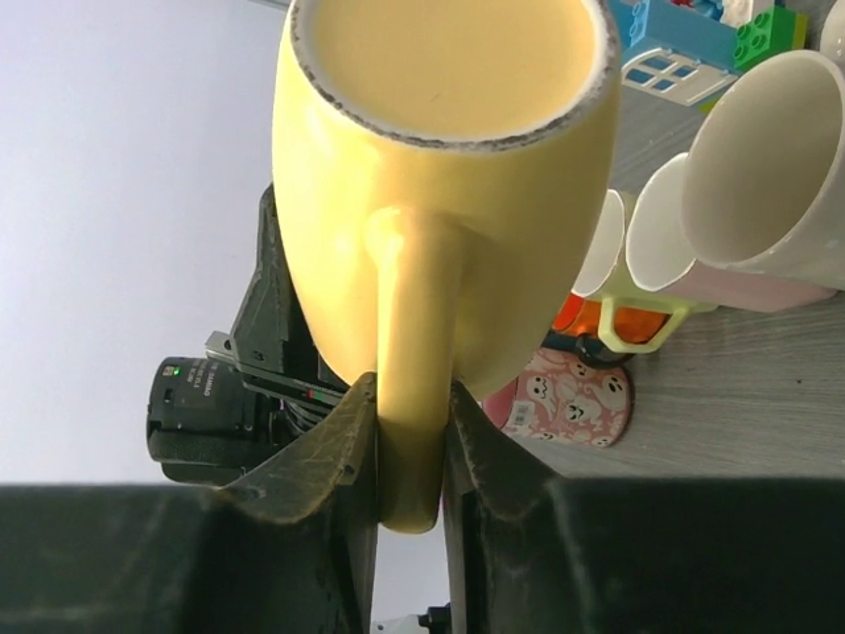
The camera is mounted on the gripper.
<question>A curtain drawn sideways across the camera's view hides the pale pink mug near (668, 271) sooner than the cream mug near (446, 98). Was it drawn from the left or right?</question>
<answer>right</answer>
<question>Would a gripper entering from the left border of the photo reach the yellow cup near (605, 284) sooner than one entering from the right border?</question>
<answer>no</answer>
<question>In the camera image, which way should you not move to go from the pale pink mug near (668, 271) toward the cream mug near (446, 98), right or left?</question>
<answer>right</answer>
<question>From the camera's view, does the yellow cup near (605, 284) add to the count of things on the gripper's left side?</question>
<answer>no</answer>
